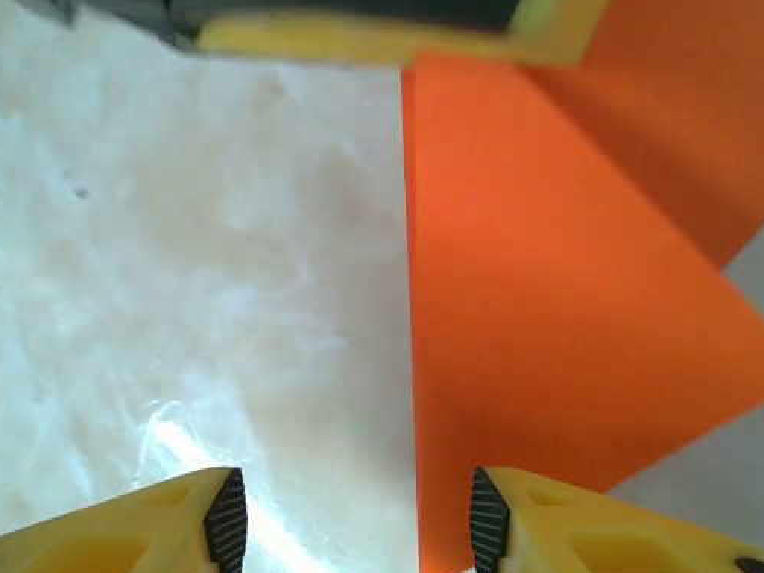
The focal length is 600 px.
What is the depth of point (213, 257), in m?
0.179
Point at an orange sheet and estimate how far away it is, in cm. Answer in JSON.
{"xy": [584, 344], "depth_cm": 14.1}
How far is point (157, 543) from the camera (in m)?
0.068
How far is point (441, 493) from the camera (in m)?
0.143
